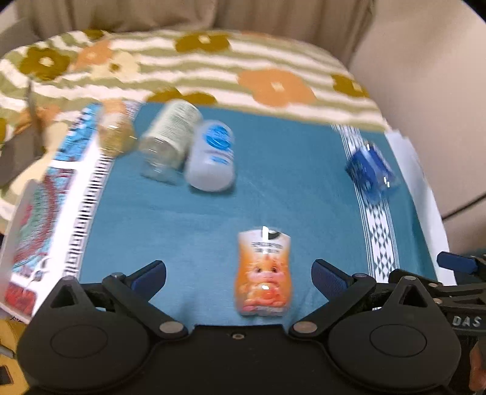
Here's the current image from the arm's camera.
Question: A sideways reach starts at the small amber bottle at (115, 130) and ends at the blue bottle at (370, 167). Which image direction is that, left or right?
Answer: Right.

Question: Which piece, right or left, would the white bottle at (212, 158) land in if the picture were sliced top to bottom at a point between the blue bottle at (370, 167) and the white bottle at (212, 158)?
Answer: Left.

